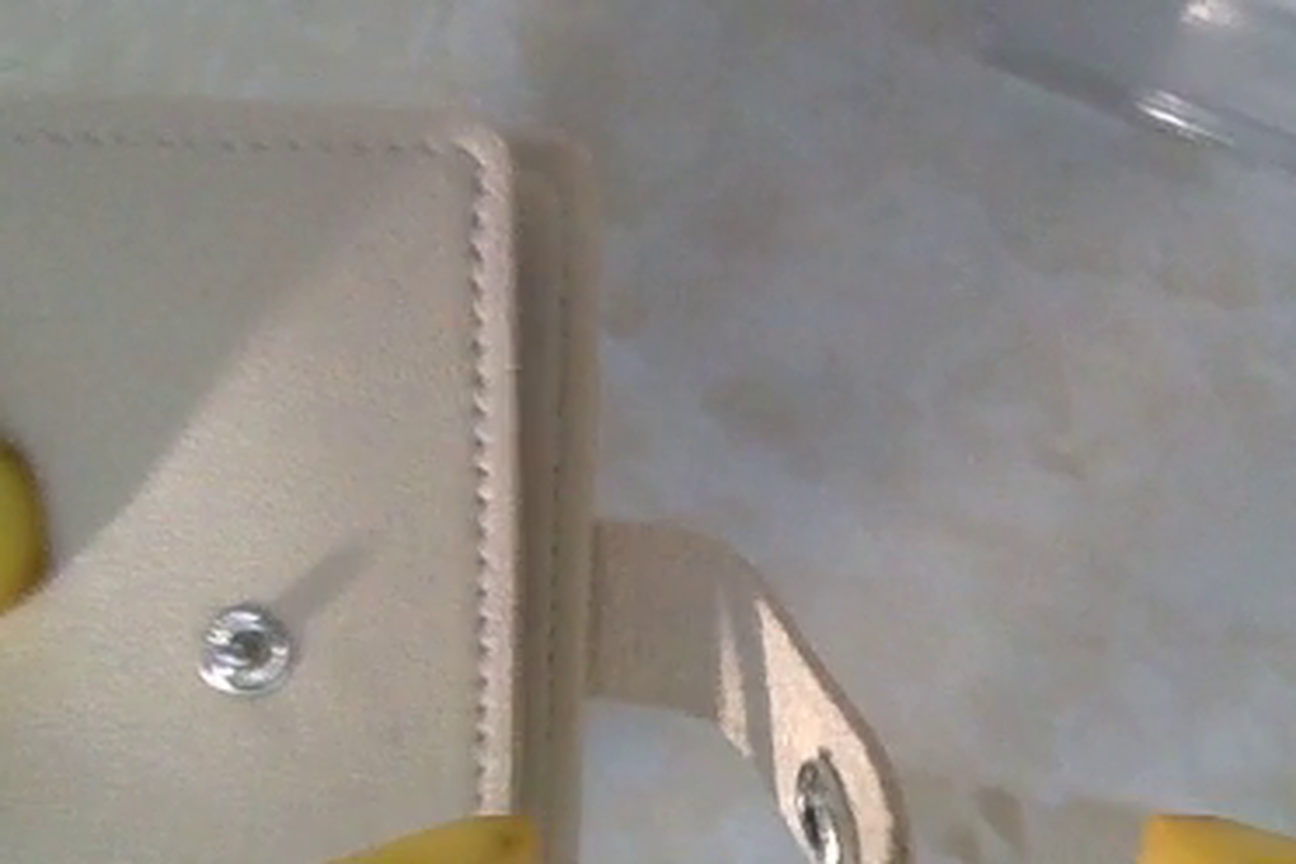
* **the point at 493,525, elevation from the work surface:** 166mm
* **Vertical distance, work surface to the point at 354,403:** 175mm
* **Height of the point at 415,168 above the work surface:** 182mm
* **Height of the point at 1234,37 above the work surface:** 0mm
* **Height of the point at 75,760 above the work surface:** 168mm
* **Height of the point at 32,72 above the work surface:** 0mm
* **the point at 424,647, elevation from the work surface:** 164mm
